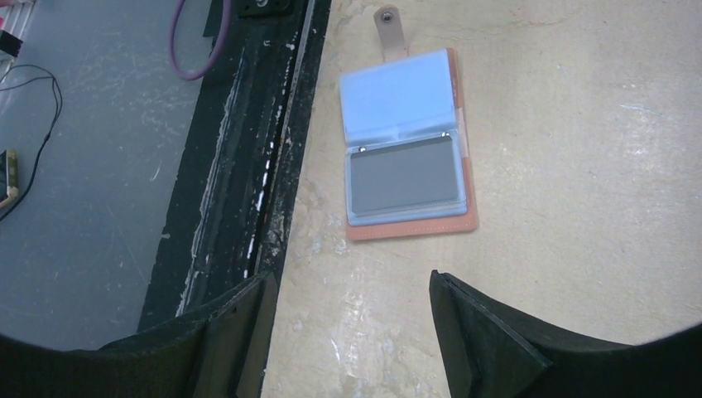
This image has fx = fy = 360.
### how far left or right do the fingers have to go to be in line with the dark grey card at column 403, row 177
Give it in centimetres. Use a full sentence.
To be in line with the dark grey card at column 403, row 177, the fingertips should slide 4.2 cm right.

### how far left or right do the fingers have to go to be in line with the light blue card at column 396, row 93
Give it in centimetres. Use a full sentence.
To be in line with the light blue card at column 396, row 93, the fingertips should slide 3.9 cm right.

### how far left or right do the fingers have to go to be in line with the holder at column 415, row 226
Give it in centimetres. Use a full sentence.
To be in line with the holder at column 415, row 226, the fingertips should slide 5.0 cm right.

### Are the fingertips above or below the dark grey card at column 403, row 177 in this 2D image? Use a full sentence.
In the 2D image, the fingertips are below the dark grey card at column 403, row 177.

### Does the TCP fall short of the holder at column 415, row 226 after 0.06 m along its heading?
Yes.

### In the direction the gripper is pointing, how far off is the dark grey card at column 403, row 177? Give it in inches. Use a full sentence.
Measured along the approach axis, the fingertips are short of the dark grey card at column 403, row 177 by 5.7 in.

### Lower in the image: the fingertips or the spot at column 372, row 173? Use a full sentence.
The fingertips are lower in the image.

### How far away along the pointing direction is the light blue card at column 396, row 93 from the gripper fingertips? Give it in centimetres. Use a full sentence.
The light blue card at column 396, row 93 lies ahead of the gripper tips, along the gripper axis, by 20.6 cm.

